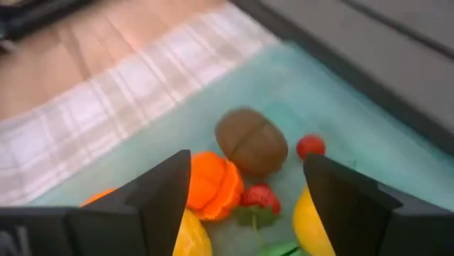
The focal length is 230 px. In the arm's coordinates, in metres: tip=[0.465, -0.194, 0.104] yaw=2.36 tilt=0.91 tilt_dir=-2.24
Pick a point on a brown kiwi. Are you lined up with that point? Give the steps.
Brown kiwi: pixel (252, 142)
Going straight down, the gripper lands at: (255, 206)
Gap right in the picture: about 0.002 m
Gap up in the picture: about 0.041 m
Picture right, in the arm's axes = (cos(yaw), sin(yaw)) = (cos(2.36), sin(2.36)) = (-0.710, 0.704)
Picture up, in the arm's axes = (-sin(yaw), cos(yaw)) = (-0.704, -0.710)
Move = gap right * picture right + gap up * picture up = 0.002 * (-0.710, 0.704) + 0.041 * (-0.704, -0.710) = (-0.030, -0.028) m
Target = tip + move = (0.465, -0.194) + (-0.030, -0.028) = (0.435, -0.222) m
Distance to move = sqrt((-0.030)^2 + (-0.028)^2) = 0.041 m
Lined up (within 0.02 m)? 0.041 >= 0.02, so no
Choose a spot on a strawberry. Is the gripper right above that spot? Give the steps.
Strawberry: pixel (258, 197)
Going straight down, the gripper lands at: (255, 206)
Gap right in the picture: about 0.002 m
Gap up in the picture: about 0.006 m
Picture right, in the arm's axes = (cos(yaw), sin(yaw)) = (cos(2.36), sin(2.36)) = (-0.710, 0.704)
Picture up, in the arm's axes = (-sin(yaw), cos(yaw)) = (-0.704, -0.710)
Move = gap right * picture right + gap up * picture up = 0.002 * (-0.710, 0.704) + 0.006 * (-0.704, -0.710) = (-0.006, -0.003) m
Target = tip + move = (0.465, -0.194) + (-0.006, -0.003) = (0.459, -0.197) m
Distance to move = sqrt((-0.006)^2 + (-0.003)^2) = 0.007 m
Lined up (within 0.02 m)? 0.007 < 0.02, so yes
